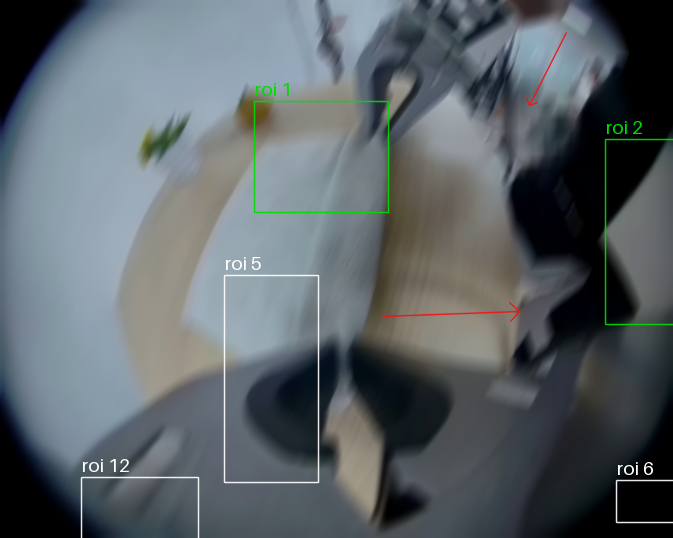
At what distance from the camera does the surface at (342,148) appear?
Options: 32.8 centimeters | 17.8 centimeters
17.8 centimeters
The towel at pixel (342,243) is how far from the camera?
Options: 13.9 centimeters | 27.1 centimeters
13.9 centimeters
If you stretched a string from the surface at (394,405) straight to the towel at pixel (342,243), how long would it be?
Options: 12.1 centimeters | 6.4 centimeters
12.1 centimeters
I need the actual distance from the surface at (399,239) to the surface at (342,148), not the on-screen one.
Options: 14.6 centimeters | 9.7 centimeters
14.6 centimeters
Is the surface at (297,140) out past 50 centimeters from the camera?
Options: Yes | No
No
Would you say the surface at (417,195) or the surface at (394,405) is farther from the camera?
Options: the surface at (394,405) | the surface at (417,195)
the surface at (417,195)
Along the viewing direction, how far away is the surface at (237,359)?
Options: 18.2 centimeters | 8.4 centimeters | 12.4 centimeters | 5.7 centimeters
12.4 centimeters
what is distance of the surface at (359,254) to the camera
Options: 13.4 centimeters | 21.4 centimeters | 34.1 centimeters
13.4 centimeters
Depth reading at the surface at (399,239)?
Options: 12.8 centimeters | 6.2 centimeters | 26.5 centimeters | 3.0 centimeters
12.8 centimeters
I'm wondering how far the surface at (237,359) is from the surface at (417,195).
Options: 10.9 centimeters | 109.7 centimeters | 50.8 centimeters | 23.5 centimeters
23.5 centimeters
